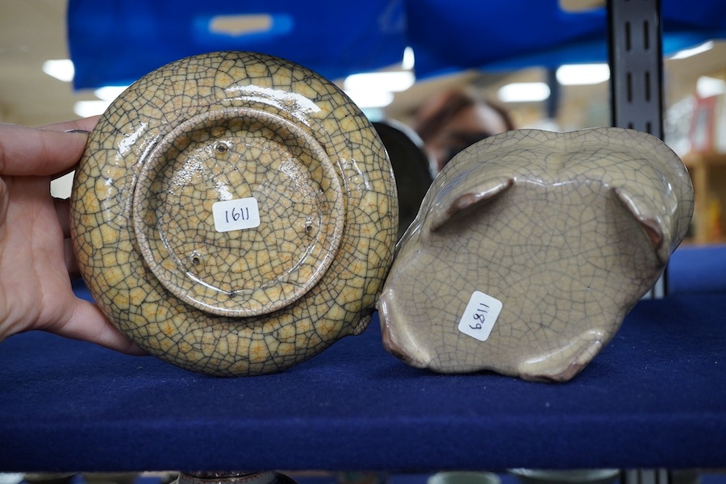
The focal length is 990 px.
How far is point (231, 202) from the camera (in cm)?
47.0
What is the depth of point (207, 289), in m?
0.464
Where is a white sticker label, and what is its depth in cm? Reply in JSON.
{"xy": [480, 315], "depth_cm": 45.5}
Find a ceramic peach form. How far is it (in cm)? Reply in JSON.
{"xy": [235, 214], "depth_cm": 46.9}
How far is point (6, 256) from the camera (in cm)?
49.1
